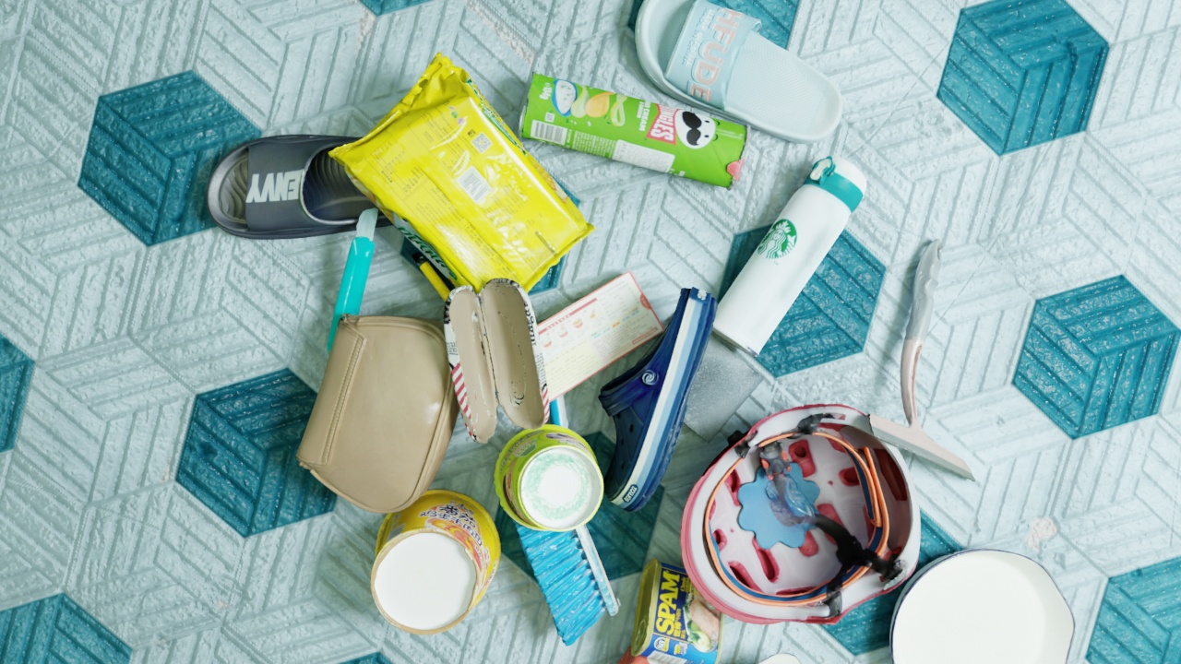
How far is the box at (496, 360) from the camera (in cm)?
84.2
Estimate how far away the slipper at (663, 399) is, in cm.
87.2
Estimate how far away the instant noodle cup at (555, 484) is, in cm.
83.6
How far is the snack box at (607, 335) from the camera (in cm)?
90.5
